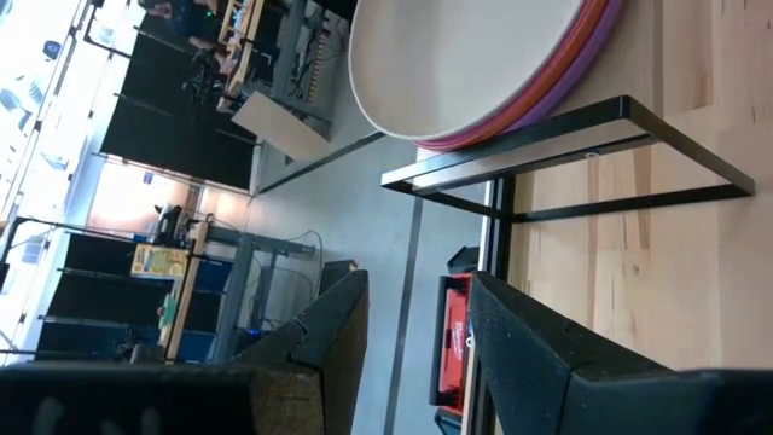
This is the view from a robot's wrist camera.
fingertip-to-white plate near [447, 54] lateral offset: Right 1.4 inches
axial distance tip to the white plate: 9.5 inches
wrist-cam vertical offset from the gripper's centerline to the white plate: Up 2.9 inches
